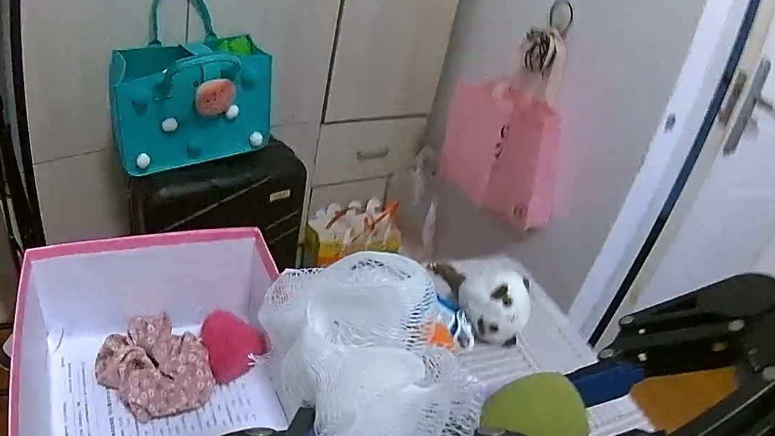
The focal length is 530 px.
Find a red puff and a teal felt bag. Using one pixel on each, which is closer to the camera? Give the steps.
Red puff: at (229, 338), depth ≈ 42.6 cm
Teal felt bag: at (182, 102), depth ≈ 82.1 cm
Comparison: 42.6 < 82.1
Answer: red puff
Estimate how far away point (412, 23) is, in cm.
116.2
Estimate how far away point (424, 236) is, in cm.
143.3
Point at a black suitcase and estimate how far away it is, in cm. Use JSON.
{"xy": [253, 189], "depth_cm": 96.4}
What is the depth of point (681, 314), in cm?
21.6
